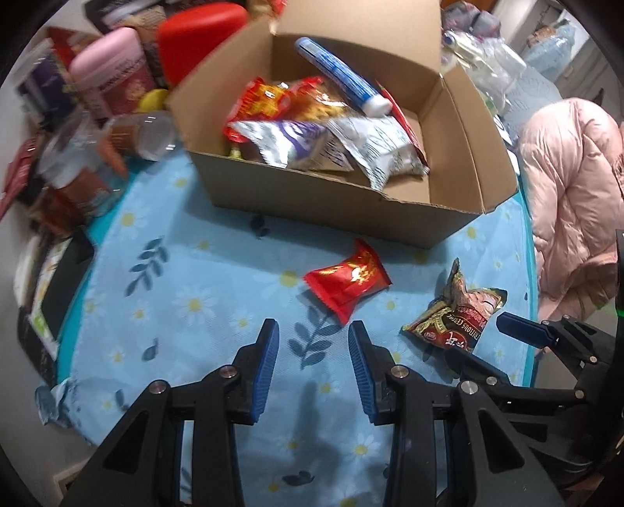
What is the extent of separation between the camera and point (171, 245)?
204mm

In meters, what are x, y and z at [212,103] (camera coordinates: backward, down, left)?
(-0.155, -0.134, 0.082)

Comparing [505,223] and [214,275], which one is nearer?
[214,275]

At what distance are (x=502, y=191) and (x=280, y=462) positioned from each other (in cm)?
29.4

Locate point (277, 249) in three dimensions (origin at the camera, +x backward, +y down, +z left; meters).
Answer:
(-0.215, -0.012, 0.030)

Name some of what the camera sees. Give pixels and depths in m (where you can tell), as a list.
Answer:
- blue tube (339, 76): 0.202 m
- pink canister (116, 74)
- red canister (194, 35)
- open cardboard box (335, 203): 0.174 m
- red snack packet (346, 282): 0.186 m
- pink padded jacket (573, 203)

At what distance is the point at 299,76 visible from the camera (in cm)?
27.2

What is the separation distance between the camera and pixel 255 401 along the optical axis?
65 mm

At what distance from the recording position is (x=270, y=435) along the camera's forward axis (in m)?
0.166

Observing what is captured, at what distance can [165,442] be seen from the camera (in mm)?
42

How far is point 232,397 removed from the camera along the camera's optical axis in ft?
0.209

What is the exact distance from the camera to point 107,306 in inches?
6.94

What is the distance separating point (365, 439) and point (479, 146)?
28.9cm

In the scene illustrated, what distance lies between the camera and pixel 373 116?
0.685ft

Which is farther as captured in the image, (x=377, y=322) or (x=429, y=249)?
(x=429, y=249)

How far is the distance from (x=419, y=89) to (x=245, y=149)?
265 millimetres

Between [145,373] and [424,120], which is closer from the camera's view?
[145,373]

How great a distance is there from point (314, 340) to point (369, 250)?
0.090 meters
